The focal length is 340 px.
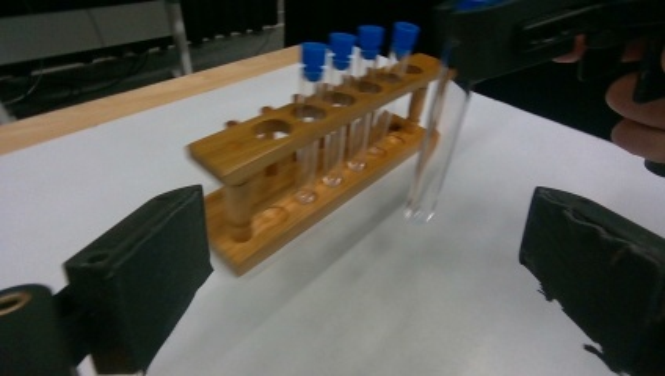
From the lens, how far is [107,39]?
145.2 cm

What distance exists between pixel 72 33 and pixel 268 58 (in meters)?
1.307

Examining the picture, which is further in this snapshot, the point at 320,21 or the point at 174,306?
the point at 320,21

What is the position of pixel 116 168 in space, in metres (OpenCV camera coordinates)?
(-0.186, -0.018, 0.292)

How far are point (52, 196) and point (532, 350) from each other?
352 millimetres

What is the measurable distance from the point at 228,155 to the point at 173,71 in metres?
1.976

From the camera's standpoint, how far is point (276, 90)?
426mm

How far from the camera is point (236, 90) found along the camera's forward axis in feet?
1.375

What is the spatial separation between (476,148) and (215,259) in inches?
11.08

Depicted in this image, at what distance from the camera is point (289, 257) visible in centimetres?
23.6

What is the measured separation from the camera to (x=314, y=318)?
0.668 ft

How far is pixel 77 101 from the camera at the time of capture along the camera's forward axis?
1.570 m

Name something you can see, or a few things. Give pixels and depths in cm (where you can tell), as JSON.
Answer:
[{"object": "wooden rack", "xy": [314, 157], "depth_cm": 23.6}, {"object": "held tube", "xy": [438, 141]}]

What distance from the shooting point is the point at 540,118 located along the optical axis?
0.426 m

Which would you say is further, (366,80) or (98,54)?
(98,54)

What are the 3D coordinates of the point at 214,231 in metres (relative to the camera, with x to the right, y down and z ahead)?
(-0.080, 0.028, 0.229)

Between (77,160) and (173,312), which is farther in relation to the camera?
(77,160)

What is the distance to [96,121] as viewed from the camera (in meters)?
0.380
